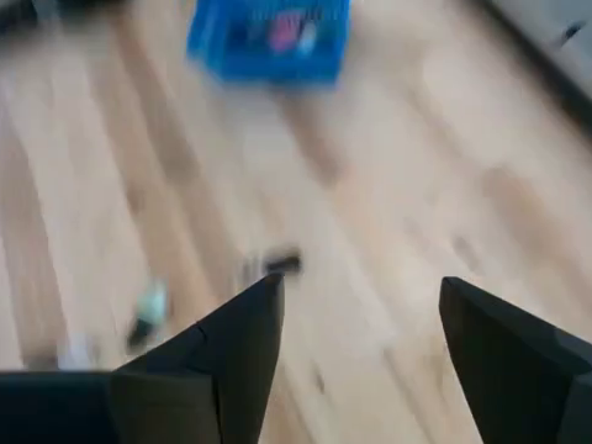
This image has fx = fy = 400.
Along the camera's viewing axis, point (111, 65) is 0.463 metres out.
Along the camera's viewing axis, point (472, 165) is 0.340 metres out.
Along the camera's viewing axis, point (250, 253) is 0.355 metres out.
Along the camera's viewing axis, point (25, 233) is 0.411 metres out.
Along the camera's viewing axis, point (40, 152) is 0.442 metres out.
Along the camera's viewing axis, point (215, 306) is 0.347 metres out.
